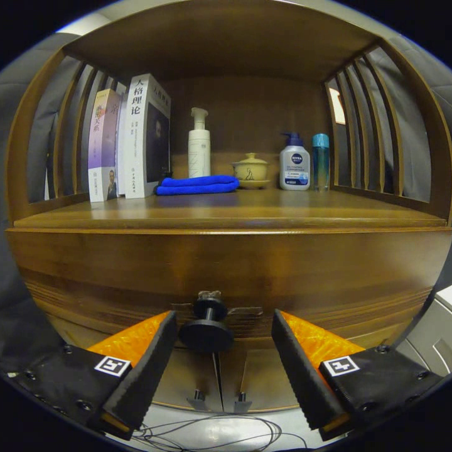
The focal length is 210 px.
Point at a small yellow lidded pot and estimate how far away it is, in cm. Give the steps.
Position in the image: (251, 169)
Edges: (233, 171), (267, 170)
Size in pixels = sqrt((267 - 233)^2 + (171 - 170)^2) = 34 px
True size: about 6.8 cm
Distance from the camera = focal length * true size / size in pixels = 210 * 6.8 / 34 = 42.0 cm
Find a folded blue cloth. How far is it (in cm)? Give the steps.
Position in the image: (197, 185)
Edges: (156, 187), (239, 183)
Size in pixels = sqrt((239 - 156)^2 + (187 - 183)^2) = 83 px
True size: about 13.8 cm
Distance from the camera = focal length * true size / size in pixels = 210 * 13.8 / 83 = 34.9 cm
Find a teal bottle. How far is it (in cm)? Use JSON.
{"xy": [320, 160], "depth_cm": 37.5}
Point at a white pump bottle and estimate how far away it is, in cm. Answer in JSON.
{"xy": [199, 144], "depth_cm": 35.9}
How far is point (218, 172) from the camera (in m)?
0.476
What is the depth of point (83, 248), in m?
0.157
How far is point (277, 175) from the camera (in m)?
0.470
